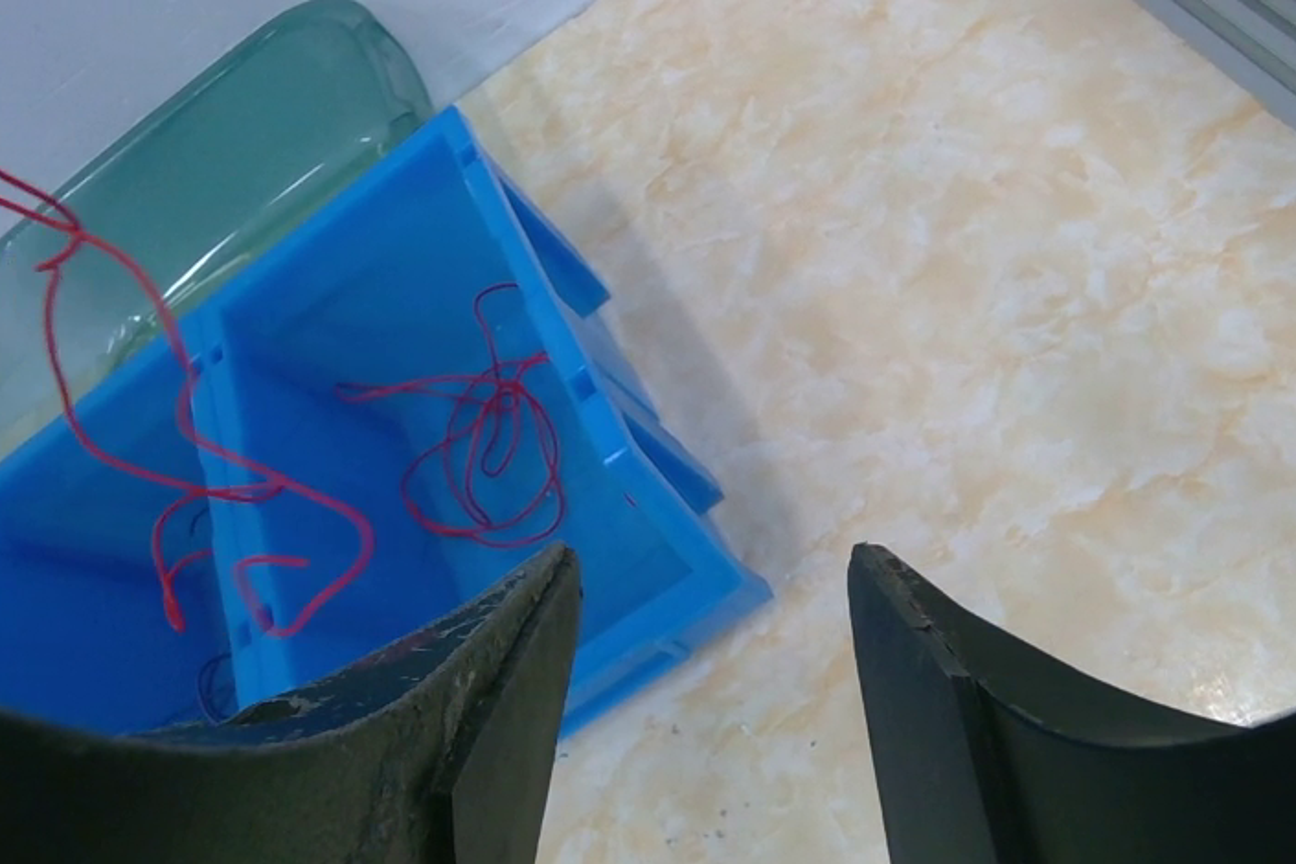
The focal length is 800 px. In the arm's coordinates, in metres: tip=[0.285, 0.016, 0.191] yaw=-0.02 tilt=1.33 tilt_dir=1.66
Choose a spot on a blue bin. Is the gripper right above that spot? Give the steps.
Blue bin: pixel (344, 311)
Where the gripper would land: (907, 689)
Offset right in the picture: about -0.239 m
Offset up in the picture: about 0.177 m
Picture right, in the arm's axes = (cos(yaw), sin(yaw)) = (cos(-0.02), sin(-0.02)) = (1.000, -0.020)
Picture up, in the arm's axes = (-sin(yaw), cos(yaw)) = (0.020, 1.000)
Move = offset right * picture right + offset up * picture up = -0.239 * (1.000, -0.020) + 0.177 * (0.020, 1.000) = (-0.235, 0.182) m
Target = tip + move = (0.285, 0.016) + (-0.235, 0.182) = (0.050, 0.198) m
Length of the move = sqrt((-0.235)^2 + 0.182^2) = 0.297 m
Lined up (within 0.02 m)? 0.297 >= 0.02, so no
